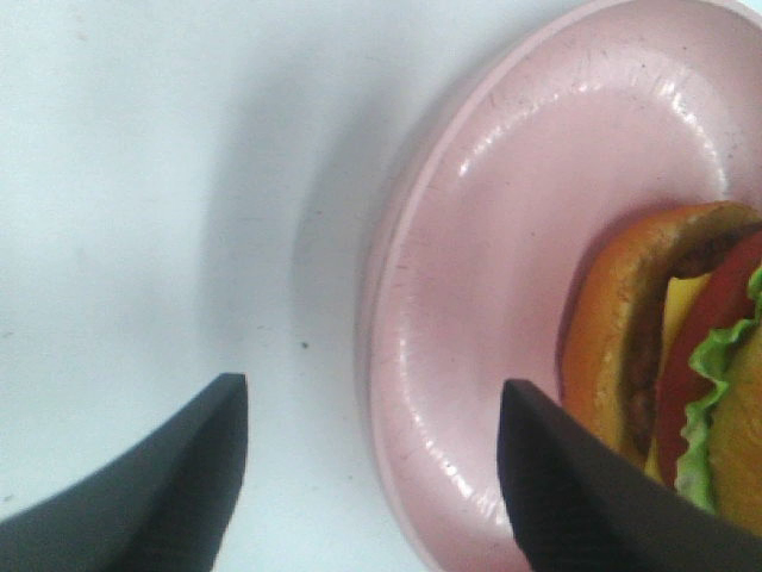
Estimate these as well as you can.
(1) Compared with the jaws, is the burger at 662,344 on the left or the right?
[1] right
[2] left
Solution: [1] right
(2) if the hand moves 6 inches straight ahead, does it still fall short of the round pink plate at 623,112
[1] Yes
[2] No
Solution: [2] No
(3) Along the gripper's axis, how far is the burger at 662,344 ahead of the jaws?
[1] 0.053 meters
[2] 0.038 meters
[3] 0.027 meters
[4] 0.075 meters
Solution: [1] 0.053 meters
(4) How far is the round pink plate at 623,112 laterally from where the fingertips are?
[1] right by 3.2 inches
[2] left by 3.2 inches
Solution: [1] right by 3.2 inches
